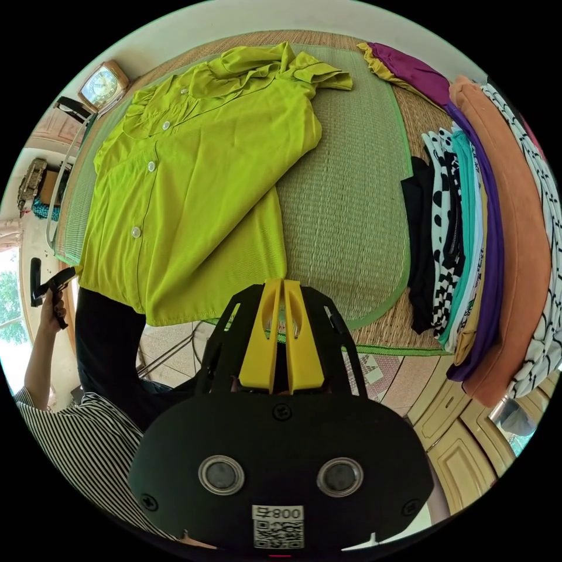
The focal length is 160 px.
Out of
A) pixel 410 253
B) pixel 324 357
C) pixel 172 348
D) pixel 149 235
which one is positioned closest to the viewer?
pixel 324 357

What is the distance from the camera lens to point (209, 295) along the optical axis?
19.1 cm

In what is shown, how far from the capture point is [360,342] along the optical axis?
0.179 m

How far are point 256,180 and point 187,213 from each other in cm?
10.2

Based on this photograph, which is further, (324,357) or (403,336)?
(403,336)

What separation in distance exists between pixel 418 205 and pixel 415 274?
0.278 ft

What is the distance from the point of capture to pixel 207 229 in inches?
7.11

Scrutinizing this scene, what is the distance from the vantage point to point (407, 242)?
0.161 meters

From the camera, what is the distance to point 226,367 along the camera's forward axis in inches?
2.43

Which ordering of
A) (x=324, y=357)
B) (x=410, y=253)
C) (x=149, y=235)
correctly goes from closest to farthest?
(x=324, y=357) < (x=410, y=253) < (x=149, y=235)

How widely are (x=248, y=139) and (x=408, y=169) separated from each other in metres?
0.218

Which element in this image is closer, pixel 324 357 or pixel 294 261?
pixel 324 357

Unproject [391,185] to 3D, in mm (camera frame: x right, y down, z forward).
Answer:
(134, -125, 155)

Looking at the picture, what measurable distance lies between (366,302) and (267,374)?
5.97 inches

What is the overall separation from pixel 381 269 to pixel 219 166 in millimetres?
241

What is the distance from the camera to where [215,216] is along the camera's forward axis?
0.588 feet

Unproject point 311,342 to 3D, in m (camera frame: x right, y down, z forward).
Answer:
(0.013, 0.027, 0.074)

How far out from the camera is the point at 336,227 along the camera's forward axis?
169 mm

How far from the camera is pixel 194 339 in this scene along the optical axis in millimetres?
838

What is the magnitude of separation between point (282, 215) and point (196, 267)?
12.0 cm

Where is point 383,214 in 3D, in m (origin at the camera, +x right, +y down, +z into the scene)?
(0.117, -0.083, 0.161)

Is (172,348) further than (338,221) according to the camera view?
Yes

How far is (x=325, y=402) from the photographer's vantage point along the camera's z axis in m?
0.047
